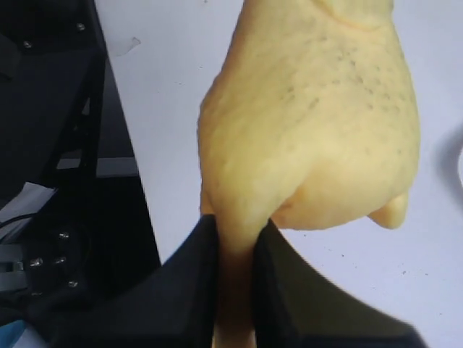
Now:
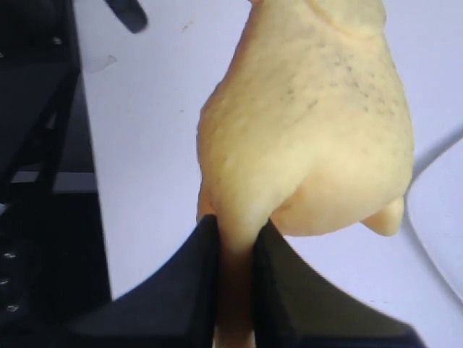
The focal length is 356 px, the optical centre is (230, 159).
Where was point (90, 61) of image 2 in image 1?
[115, 44]
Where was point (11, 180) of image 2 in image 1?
[57, 167]
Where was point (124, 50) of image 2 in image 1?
[146, 29]
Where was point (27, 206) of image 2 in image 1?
[74, 191]
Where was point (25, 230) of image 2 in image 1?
[75, 213]
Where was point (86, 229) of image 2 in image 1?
[130, 209]
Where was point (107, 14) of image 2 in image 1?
out of view
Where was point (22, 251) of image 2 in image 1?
[75, 232]
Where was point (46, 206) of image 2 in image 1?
[91, 190]
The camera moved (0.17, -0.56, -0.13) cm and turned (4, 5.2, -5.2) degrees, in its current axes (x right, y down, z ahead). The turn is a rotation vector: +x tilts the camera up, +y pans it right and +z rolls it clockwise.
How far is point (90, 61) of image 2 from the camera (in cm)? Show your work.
In image 1: (115, 44)
Lens distortion: small
With the camera's turn undone = (115, 44) rotated by (-4, -5.2, 5.2) degrees = (91, 56)
Shift in y = 56 - 61 = -5 px, too small to triangulate
Estimated depth ~ 46.2 cm
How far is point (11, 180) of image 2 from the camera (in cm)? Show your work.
In image 1: (57, 167)
Lens distortion: small
With the camera's turn undone = (57, 167) rotated by (-4, -5.2, 5.2) degrees = (13, 175)
Shift in y = 175 - 180 = -5 px, too small to triangulate
Estimated depth ~ 50.4 cm
